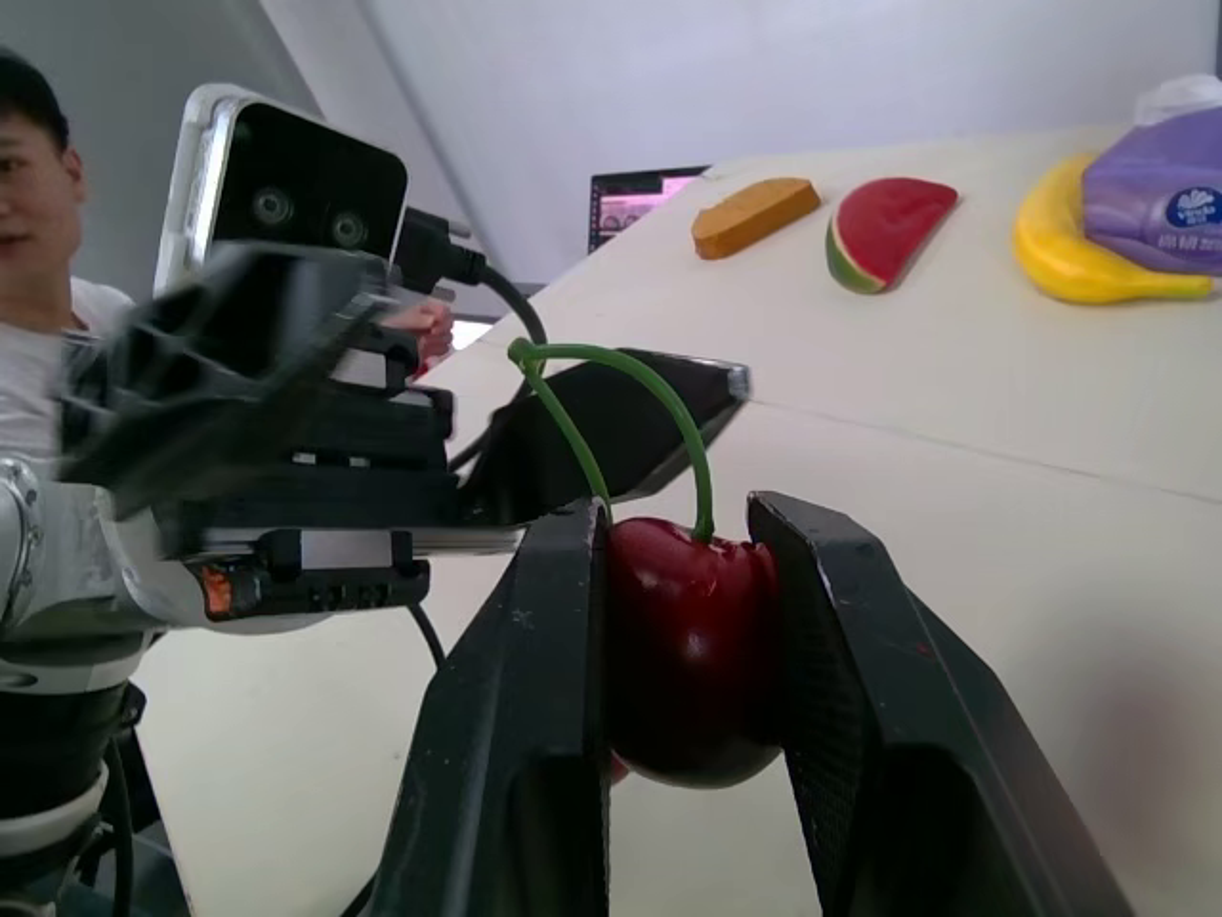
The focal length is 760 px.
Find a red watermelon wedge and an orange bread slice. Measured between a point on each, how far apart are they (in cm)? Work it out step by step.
Red watermelon wedge: pixel (884, 228), depth ≈ 53.1 cm
Orange bread slice: pixel (757, 216), depth ≈ 65.1 cm
Difference in the image plane ≈ 8.1 cm
Depth difference = 65.1 − 53.1 = 12.0 cm
Total distance = √(difference in the image plane² + depth difference²) = √(8.1² + 12.0²) = 14.5 cm
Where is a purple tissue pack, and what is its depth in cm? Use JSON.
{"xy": [1167, 188], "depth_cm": 38.5}
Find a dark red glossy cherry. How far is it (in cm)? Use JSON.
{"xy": [692, 652], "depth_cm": 7.9}
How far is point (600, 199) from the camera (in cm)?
114.6
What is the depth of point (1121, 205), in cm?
40.4
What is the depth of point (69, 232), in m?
0.89
